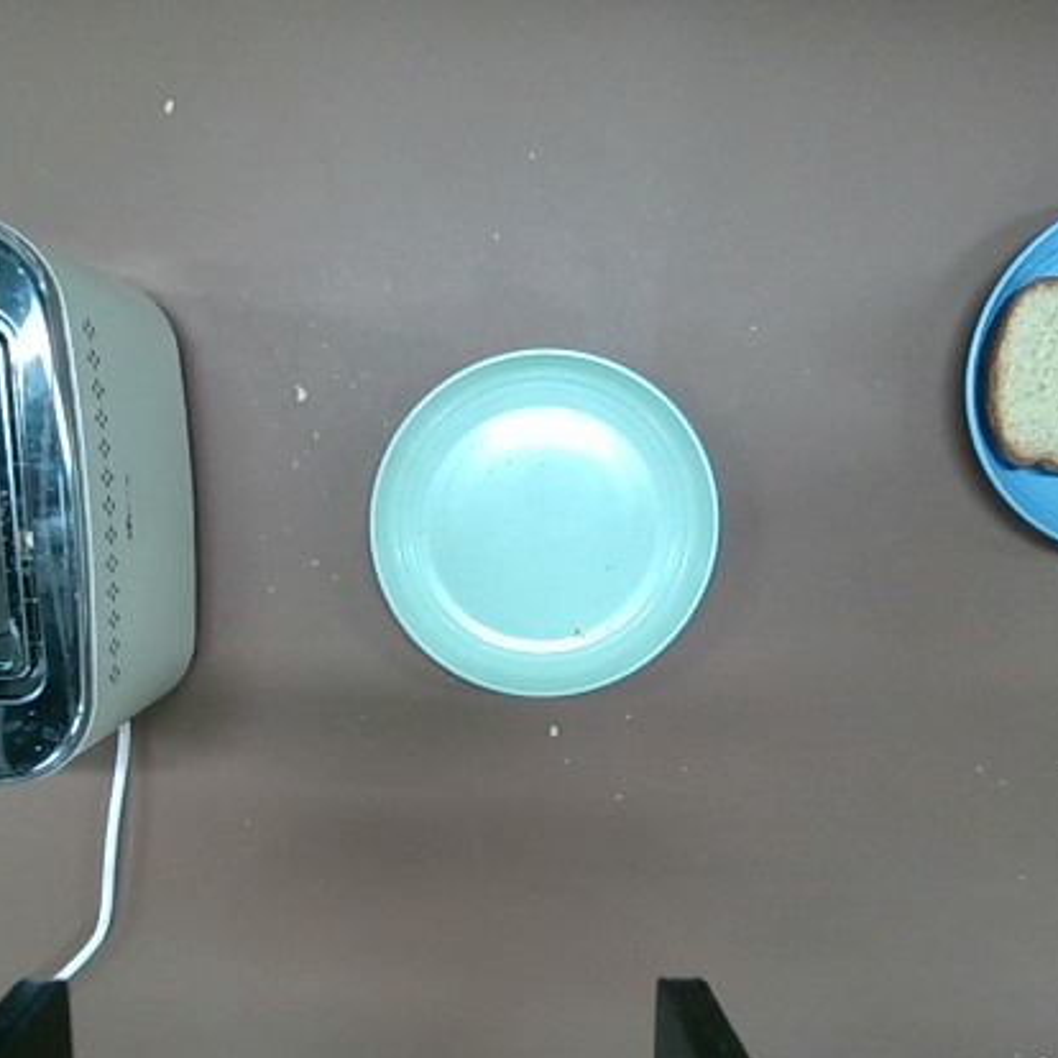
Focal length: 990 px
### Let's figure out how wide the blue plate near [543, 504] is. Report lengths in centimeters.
Roughly 19.8 centimeters

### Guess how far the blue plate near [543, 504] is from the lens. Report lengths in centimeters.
Roughly 58.3 centimeters

